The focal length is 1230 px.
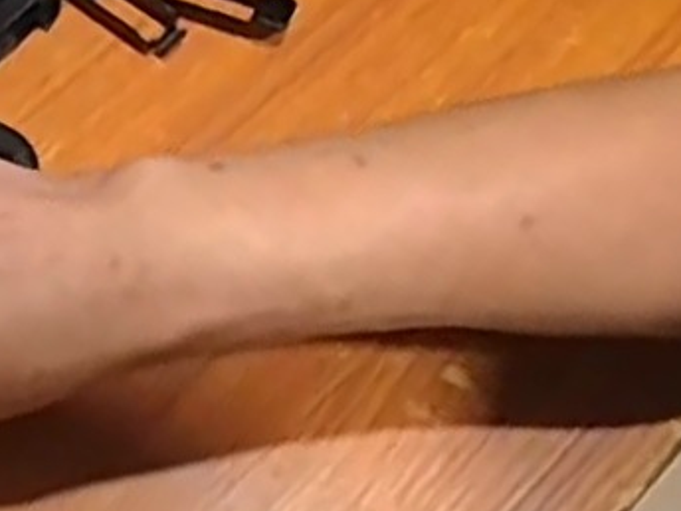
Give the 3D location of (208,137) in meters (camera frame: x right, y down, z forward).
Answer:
(-0.048, -0.043, 0.449)

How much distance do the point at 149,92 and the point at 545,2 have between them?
6.06 inches

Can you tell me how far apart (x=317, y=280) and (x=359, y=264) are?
1.2 cm

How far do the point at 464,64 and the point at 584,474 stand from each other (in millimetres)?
157

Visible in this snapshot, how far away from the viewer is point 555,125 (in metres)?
0.34

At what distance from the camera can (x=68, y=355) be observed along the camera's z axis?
31.1 centimetres

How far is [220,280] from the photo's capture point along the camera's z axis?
12.46 inches

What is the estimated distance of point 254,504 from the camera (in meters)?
0.39

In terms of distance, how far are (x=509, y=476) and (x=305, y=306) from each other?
11.3 cm

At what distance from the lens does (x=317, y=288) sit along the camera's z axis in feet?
1.07

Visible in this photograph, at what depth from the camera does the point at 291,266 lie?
32.4cm

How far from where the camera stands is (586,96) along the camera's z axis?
0.35 meters

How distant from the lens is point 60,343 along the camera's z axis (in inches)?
12.21

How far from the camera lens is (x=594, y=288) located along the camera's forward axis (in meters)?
0.34

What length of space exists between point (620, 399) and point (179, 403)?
14.0 cm

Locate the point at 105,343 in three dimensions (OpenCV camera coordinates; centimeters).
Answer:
(-6.0, 2.3, 31.2)

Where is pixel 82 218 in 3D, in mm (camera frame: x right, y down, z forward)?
(-67, -10, 318)
